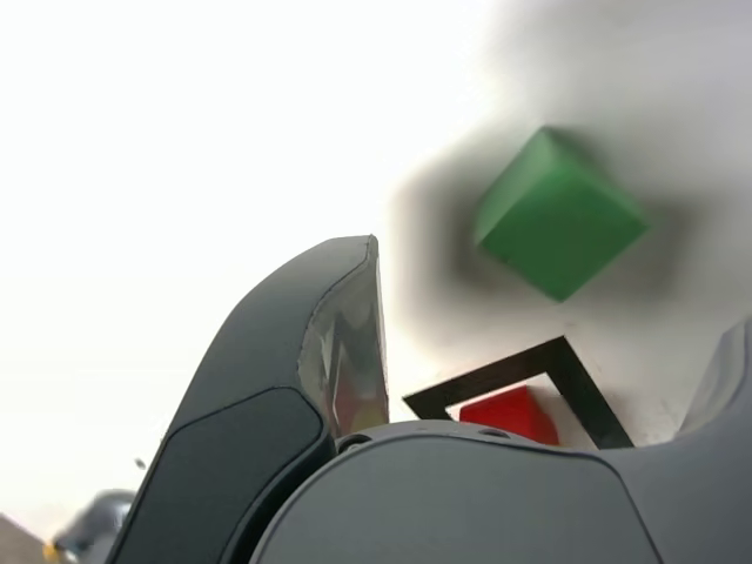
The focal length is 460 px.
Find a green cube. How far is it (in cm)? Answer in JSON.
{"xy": [552, 217], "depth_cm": 15.2}
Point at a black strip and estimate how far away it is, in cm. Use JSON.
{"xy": [555, 358], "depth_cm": 23.1}
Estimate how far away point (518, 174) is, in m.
0.166
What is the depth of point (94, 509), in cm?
38.8
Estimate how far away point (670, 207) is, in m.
0.182
